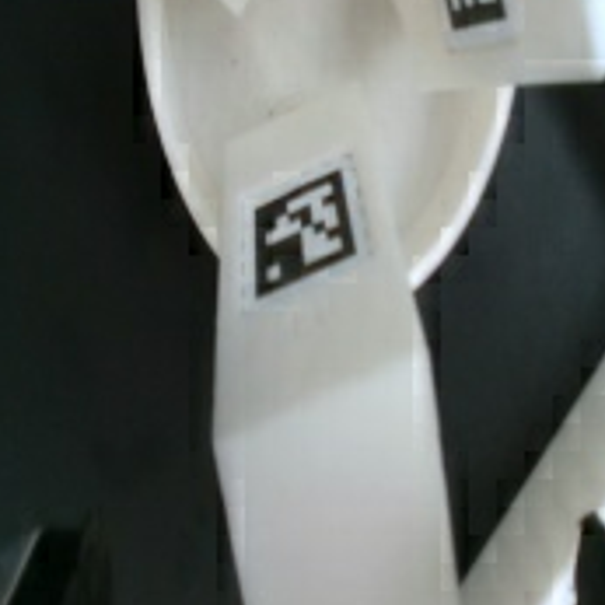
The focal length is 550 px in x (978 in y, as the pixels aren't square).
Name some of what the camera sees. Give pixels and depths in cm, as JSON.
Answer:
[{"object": "long white leg", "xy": [330, 417], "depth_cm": 8.9}, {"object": "seat", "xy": [319, 47], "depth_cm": 16.8}]

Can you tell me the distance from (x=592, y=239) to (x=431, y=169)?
63 millimetres

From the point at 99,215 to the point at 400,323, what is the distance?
0.12 m

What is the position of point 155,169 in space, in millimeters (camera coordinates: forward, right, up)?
(179, -48, 24)

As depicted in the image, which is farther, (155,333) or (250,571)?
(155,333)

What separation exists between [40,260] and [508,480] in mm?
169

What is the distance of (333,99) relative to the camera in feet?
0.46

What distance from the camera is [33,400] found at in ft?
0.62

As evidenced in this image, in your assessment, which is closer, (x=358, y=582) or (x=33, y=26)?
(x=358, y=582)

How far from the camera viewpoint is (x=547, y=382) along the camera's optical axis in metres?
0.20

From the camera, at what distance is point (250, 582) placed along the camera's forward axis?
3.71 inches

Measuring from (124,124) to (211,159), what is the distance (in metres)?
0.03

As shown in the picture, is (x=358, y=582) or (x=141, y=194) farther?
(x=141, y=194)

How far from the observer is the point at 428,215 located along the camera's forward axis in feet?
0.55

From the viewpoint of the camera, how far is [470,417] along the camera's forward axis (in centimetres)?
19.8

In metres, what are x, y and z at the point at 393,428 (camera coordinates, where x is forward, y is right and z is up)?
(0.089, 0.015, -0.011)

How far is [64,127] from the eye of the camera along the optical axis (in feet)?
0.57

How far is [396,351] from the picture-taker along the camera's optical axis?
88mm
